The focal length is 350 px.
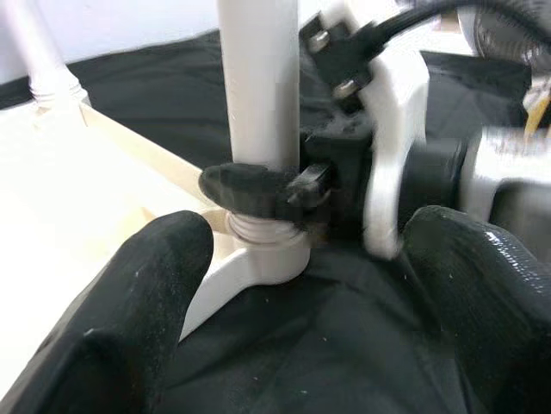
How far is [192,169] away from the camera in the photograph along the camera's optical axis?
0.813 feet

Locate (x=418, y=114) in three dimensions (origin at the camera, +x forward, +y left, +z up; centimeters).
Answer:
(13.6, -5.4, 3.6)

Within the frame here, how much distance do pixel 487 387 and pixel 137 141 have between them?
0.958 feet

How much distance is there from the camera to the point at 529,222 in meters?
0.12

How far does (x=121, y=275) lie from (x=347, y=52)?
0.10 metres

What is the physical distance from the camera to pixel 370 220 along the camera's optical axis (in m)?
0.14

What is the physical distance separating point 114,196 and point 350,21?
215 mm

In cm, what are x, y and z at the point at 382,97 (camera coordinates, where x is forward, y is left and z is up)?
(12.2, -3.6, 3.8)

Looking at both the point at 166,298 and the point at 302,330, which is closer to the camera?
the point at 166,298

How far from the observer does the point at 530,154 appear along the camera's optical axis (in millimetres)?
118

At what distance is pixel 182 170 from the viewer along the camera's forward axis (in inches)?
10.11

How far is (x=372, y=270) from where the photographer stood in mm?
224

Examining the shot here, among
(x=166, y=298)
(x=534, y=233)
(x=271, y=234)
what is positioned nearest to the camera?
(x=166, y=298)

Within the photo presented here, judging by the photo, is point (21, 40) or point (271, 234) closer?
point (271, 234)

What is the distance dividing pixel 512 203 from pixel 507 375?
7.5cm

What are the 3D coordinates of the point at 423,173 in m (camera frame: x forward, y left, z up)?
(0.133, -0.055, 0.013)

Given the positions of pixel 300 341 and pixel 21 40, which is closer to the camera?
pixel 300 341

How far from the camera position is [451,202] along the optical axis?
13.2 cm

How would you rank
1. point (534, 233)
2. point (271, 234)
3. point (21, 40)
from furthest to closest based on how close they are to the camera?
point (21, 40) → point (271, 234) → point (534, 233)

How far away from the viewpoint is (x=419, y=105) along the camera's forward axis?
5.33 inches

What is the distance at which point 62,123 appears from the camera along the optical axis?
352 millimetres

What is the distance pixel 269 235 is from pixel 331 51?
9.3 cm

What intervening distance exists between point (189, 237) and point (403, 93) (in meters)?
0.09
